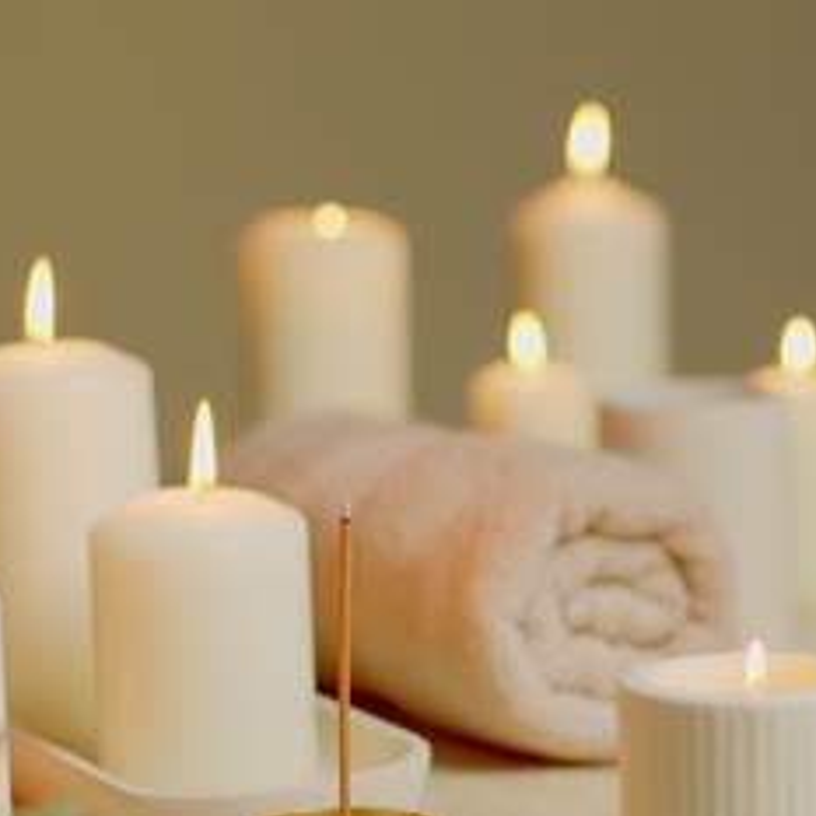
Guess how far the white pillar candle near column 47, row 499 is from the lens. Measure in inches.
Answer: Around 49.8in
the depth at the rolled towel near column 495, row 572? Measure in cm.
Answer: Around 128.1cm
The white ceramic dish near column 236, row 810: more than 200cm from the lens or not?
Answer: Nope
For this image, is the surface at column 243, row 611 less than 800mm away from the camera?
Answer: Nope
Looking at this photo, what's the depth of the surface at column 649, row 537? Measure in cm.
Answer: Around 133.9cm
